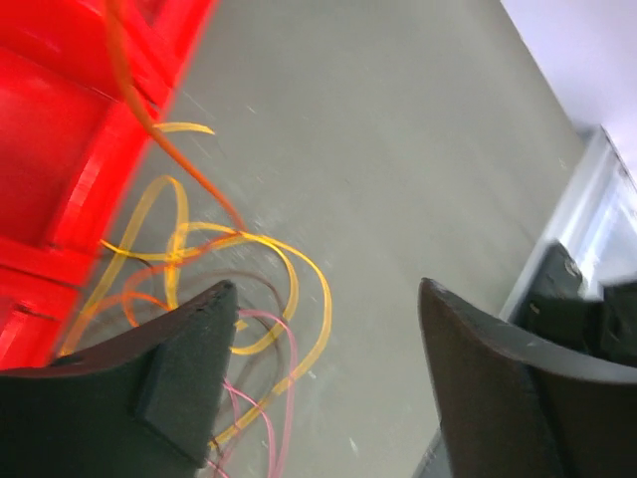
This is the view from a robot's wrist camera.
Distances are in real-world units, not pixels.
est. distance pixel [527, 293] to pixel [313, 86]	11.9 in.
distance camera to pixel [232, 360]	10.1 in.
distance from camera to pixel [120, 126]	7.7 in.
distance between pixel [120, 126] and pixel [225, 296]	4.8 in.
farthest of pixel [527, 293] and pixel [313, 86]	Pixel [527, 293].
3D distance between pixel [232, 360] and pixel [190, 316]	6.5 in.
